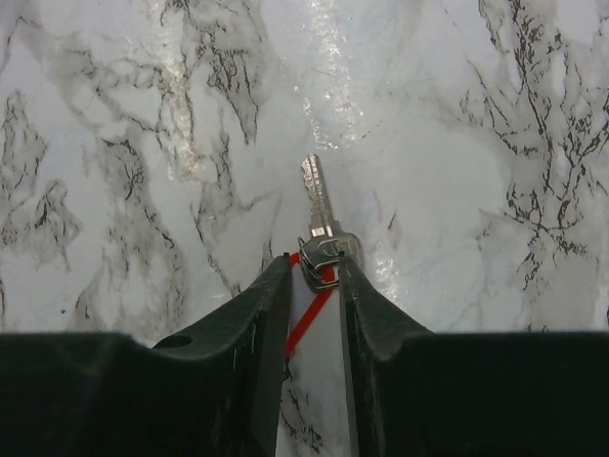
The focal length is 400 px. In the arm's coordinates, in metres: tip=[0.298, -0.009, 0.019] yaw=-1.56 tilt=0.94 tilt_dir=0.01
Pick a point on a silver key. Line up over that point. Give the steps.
Silver key: at (319, 252)
Spot straight below the gripper: (314, 265)
Offset right in the image ≈ 0.002 m
Offset up in the image ≈ 0.004 m
Image right, in the arm's axes = (cos(yaw), sin(yaw)) = (cos(-1.56), sin(-1.56)) = (0.011, -1.000)
Image up, in the arm's axes = (-sin(yaw), cos(yaw)) = (1.000, 0.011)
Move = offset right × image right + offset up × image up = 0.002 × (0.011, -1.000) + 0.004 × (1.000, 0.011) = (0.004, -0.002) m
New position = tip + move = (0.298, -0.009) + (0.004, -0.002) = (0.302, -0.011) m
Distance to move = √(0.004² + (-0.002)²) = 0.004 m
Lined up before the move (within 0.02 m)? 0.004 < 0.02, so yes
